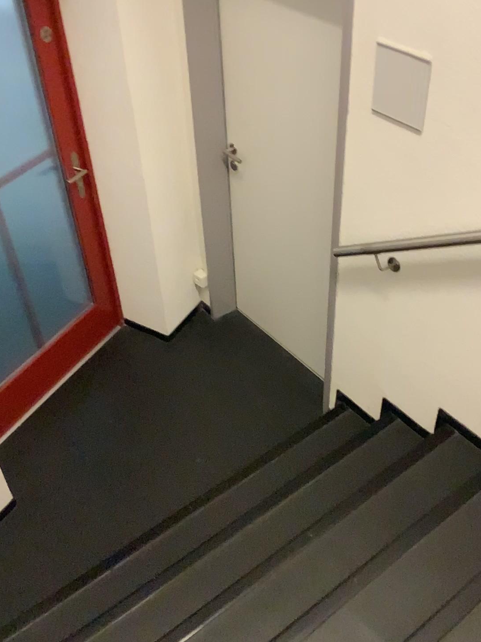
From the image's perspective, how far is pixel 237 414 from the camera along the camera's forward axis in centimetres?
340

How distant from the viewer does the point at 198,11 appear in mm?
2857

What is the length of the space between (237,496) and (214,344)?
1.17 meters

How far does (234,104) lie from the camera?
3.13m

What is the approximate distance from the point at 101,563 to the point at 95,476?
50cm

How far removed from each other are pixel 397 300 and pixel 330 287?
1.16 ft

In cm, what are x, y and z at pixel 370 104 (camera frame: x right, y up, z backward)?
(42, 69, -222)

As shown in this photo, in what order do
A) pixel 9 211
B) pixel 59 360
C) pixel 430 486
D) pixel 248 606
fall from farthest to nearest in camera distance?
pixel 59 360, pixel 9 211, pixel 430 486, pixel 248 606

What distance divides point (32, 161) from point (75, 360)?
1.09 metres

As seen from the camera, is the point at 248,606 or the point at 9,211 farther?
the point at 9,211

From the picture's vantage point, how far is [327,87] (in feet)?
8.49

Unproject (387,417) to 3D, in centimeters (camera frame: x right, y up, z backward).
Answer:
(61, -40, -292)

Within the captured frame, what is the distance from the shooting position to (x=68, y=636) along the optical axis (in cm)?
236

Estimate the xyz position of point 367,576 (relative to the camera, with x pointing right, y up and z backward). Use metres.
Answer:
(0.36, -0.73, -2.02)

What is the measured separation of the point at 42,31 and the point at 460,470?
7.63 ft

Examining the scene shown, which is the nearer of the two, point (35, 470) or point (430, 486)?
point (430, 486)

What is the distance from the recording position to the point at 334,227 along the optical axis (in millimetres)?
2726

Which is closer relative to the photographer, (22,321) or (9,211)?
(9,211)

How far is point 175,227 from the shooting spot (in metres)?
3.54

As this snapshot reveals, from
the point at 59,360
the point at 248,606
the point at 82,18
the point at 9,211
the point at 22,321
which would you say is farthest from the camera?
the point at 59,360

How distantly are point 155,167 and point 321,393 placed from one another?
4.19 ft

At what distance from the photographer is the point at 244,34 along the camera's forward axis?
9.36 feet

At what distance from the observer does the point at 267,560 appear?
231 centimetres
